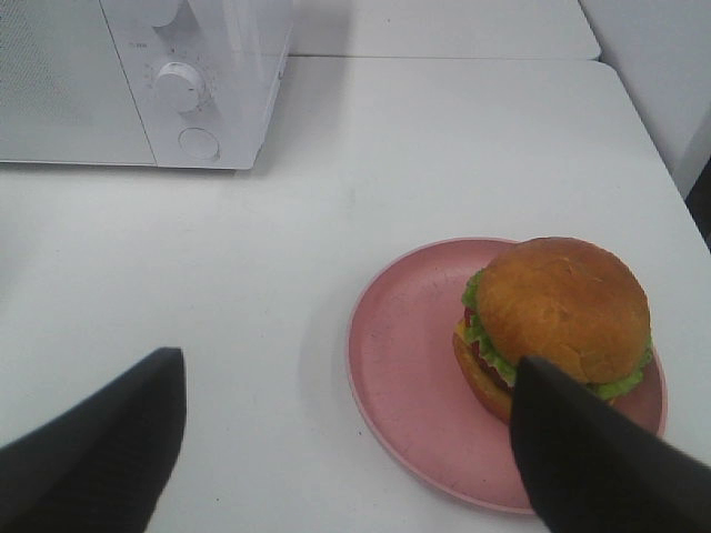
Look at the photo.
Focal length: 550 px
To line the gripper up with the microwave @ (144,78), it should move 17.1cm left and 4.2cm up.
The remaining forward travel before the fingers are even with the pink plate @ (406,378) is 21.8cm.
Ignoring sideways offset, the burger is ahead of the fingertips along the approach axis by 16.6cm.
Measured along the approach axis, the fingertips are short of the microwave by 38.9cm.
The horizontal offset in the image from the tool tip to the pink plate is 3.3cm right.
